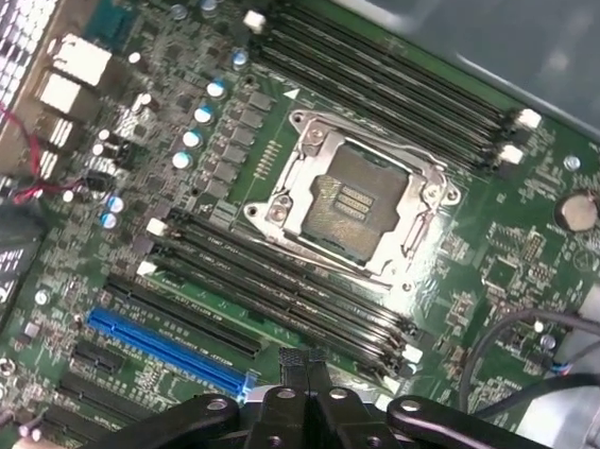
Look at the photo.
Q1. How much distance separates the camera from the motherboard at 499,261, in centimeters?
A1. Estimated at 23 cm.

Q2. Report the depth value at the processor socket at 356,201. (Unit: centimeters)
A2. Close to 23 cm.

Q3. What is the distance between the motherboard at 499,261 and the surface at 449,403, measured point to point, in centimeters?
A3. That's roughly 9 cm.

